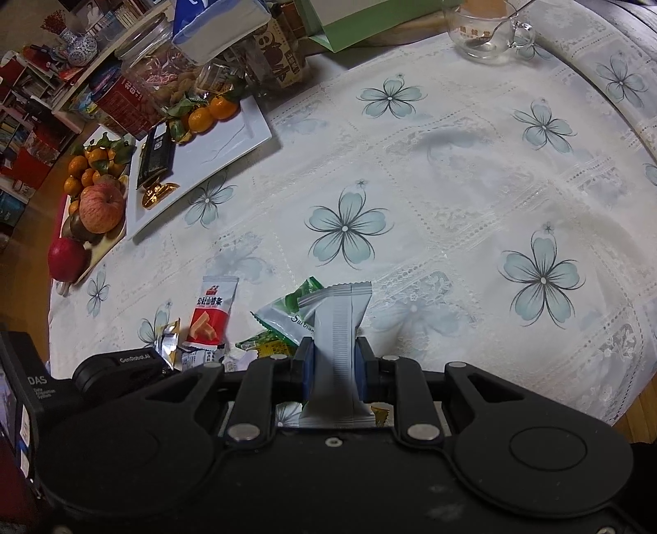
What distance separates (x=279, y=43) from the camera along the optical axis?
299 millimetres

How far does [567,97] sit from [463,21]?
0.534ft

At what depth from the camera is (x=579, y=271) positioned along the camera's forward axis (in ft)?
0.66

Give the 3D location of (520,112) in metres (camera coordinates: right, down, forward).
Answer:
(0.207, -0.176, 0.265)

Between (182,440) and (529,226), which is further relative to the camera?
(529,226)

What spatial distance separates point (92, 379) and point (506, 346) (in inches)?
11.95

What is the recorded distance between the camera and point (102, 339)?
0.34m

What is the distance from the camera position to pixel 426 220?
0.26 metres

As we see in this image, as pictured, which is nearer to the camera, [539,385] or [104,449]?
[104,449]

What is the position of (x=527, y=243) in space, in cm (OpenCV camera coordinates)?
(16.4, -2.2, 22.4)

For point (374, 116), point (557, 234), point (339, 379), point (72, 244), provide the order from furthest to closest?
point (72, 244) > point (374, 116) > point (557, 234) > point (339, 379)

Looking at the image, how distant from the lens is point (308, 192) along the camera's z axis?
30.7 cm

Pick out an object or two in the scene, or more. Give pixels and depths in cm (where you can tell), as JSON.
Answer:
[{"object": "green packet", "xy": [287, 311], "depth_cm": 23.0}, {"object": "pale grey packet", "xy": [338, 316], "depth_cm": 14.0}, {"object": "glass cup", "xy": [484, 28]}]

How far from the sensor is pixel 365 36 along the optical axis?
1.071 ft

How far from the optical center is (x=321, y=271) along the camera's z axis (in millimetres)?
274

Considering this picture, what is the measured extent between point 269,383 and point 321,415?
2.16 inches

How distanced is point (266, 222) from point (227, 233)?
50 millimetres

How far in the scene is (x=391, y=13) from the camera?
12.05 inches
